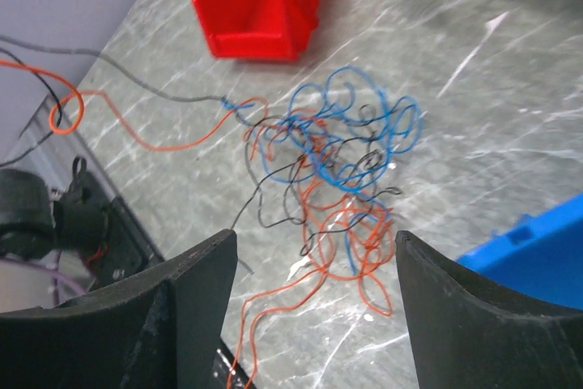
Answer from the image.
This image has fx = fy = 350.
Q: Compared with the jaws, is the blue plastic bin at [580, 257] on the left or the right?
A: Right.
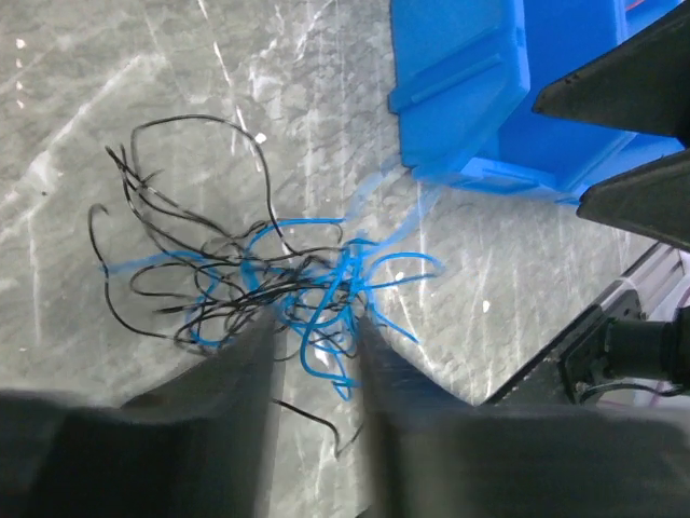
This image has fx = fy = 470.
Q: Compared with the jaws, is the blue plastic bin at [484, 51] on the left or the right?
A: Right.
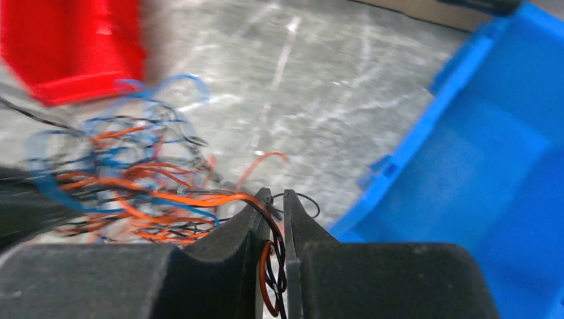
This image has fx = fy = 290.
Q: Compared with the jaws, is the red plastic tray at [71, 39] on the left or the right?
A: Left.
